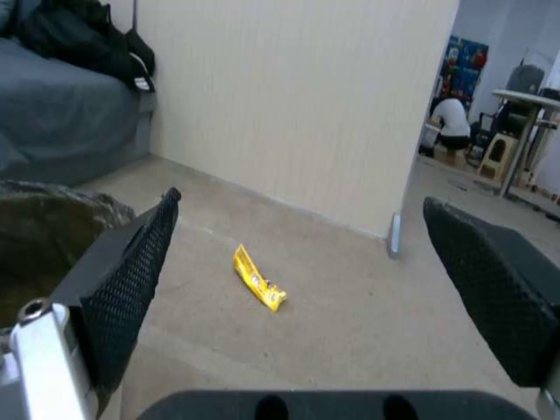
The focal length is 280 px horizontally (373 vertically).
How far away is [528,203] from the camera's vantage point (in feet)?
9.58

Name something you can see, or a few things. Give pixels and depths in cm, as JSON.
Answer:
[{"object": "yellow wrapper", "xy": [258, 286], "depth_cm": 78.6}]

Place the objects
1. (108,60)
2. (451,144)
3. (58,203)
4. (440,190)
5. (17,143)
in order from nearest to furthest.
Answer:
(58,203) < (17,143) < (108,60) < (440,190) < (451,144)

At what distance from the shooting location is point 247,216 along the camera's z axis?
3.814 feet

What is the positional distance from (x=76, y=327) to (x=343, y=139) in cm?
124.6

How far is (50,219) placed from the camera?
426 millimetres

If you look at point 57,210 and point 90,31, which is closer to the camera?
point 57,210

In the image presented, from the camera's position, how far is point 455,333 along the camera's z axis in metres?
0.88

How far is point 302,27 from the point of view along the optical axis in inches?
46.15

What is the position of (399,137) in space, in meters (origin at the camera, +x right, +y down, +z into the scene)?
(0.486, -0.231, 1.201)

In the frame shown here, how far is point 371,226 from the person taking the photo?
1.30 metres

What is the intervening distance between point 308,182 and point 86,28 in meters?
1.01

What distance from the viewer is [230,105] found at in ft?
4.28

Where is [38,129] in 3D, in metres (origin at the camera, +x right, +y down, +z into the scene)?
(-0.689, -0.174, 0.807)

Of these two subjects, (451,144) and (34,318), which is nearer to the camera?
(34,318)

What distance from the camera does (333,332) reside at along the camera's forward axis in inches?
29.68

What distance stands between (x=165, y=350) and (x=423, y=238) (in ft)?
4.20

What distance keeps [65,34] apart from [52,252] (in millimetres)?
964
